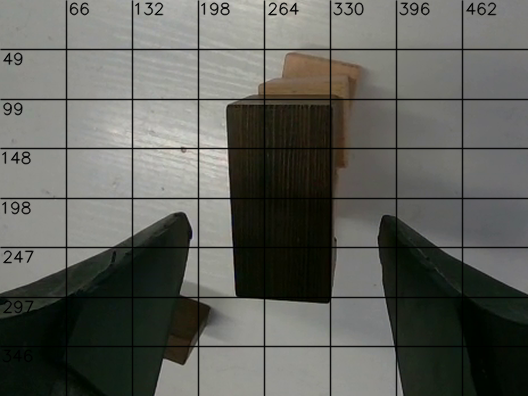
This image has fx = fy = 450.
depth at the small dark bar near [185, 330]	21.8 centimeters
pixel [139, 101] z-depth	20.6 centimeters
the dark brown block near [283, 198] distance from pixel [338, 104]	3.4 centimeters
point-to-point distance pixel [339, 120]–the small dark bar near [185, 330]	13.2 centimeters
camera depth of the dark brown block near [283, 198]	12.6 centimeters
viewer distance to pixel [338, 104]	13.3 centimeters
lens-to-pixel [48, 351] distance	7.4 centimeters
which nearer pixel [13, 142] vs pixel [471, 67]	pixel [471, 67]
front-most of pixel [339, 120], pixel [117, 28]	pixel [339, 120]
